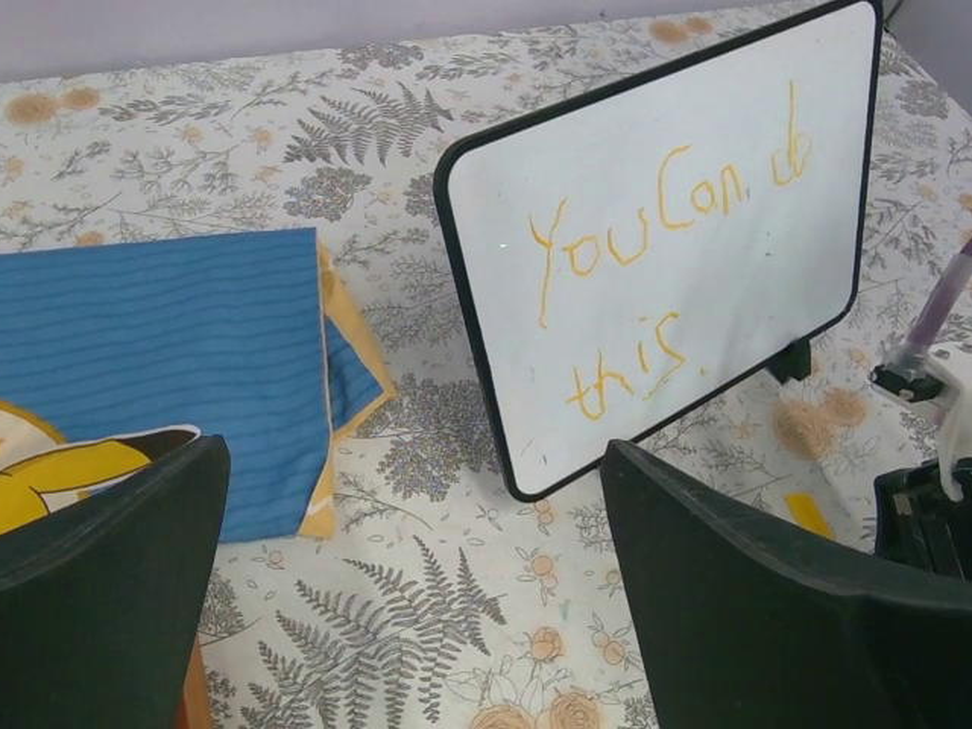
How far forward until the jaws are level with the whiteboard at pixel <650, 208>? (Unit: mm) Roughly 204 mm
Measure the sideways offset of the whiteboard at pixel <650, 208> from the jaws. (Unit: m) Right by 0.118 m
